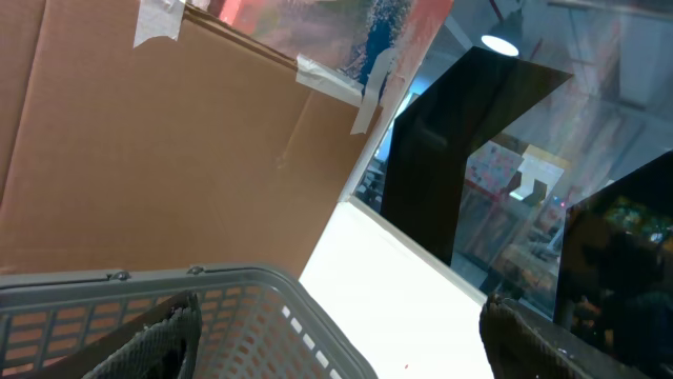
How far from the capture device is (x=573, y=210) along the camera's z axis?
581mm

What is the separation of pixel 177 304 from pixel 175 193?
0.518 metres

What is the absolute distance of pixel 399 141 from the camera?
0.819m

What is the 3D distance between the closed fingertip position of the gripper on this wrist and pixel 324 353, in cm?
46.3

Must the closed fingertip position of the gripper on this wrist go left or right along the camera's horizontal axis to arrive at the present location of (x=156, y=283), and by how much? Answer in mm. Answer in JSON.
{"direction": "left", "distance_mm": 241}

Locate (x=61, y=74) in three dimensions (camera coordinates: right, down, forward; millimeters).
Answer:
(-319, -133, 388)

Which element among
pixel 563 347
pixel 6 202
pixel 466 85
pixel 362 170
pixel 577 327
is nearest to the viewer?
pixel 563 347

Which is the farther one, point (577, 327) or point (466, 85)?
point (466, 85)

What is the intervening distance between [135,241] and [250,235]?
0.720 ft

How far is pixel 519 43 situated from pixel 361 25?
32.0 centimetres

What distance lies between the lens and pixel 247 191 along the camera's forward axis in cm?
65.1

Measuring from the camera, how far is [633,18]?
0.562 metres

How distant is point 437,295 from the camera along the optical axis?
0.682 m

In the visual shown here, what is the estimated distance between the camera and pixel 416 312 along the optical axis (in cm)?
70.6

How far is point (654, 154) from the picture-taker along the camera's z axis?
52.5cm

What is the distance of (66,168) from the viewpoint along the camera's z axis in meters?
0.438

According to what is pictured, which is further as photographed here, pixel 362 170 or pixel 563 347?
pixel 362 170

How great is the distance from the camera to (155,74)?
0.450m

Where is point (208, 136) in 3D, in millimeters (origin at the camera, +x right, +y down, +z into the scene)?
(-208, -86, 543)

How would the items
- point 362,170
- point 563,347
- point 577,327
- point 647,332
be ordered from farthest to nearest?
point 362,170 > point 577,327 > point 647,332 > point 563,347

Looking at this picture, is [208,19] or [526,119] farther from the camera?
[526,119]

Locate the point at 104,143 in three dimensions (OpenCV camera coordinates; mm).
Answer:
(-313, -62, 451)

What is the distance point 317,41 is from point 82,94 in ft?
1.175

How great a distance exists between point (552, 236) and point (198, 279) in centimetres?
59.0

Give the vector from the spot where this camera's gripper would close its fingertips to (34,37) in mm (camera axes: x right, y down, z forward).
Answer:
(-324, -197, 266)

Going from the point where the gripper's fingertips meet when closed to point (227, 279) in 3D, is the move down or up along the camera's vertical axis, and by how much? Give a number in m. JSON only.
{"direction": "down", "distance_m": 0.107}

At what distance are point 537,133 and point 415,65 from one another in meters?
0.312
